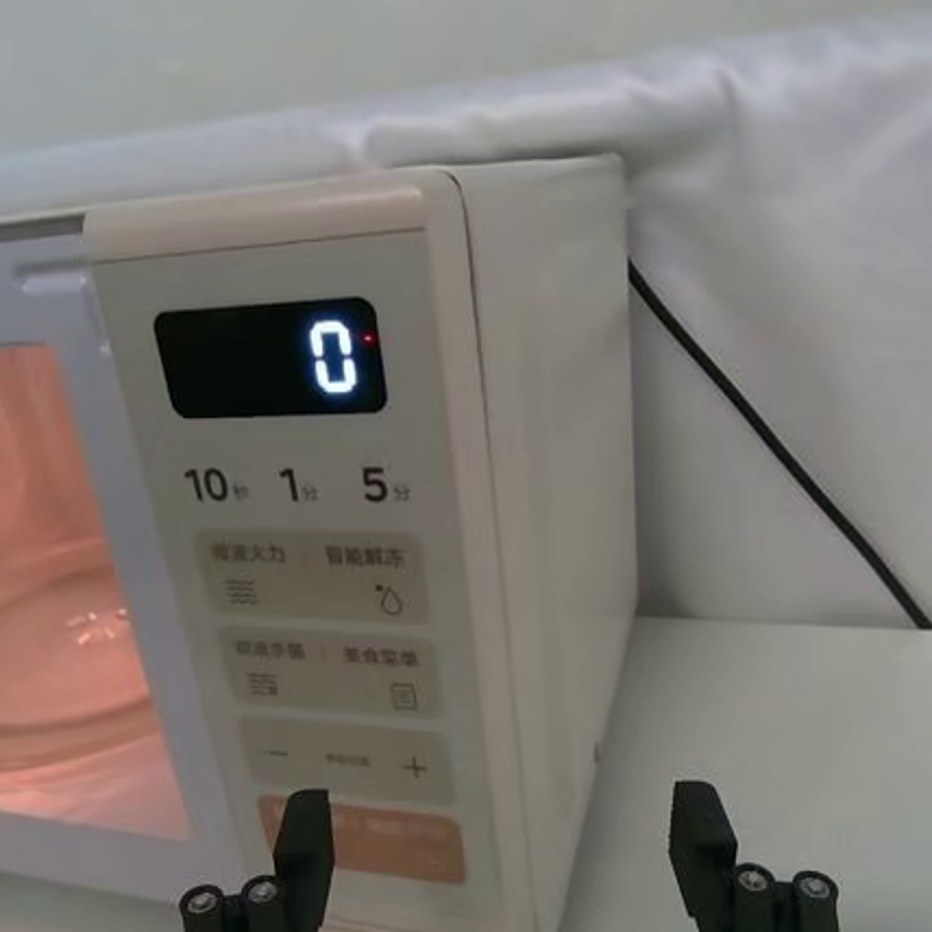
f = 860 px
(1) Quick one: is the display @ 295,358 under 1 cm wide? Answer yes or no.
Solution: No
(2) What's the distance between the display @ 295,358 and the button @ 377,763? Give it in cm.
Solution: roughly 10.4 cm
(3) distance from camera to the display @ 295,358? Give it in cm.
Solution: It's 18.1 cm away.
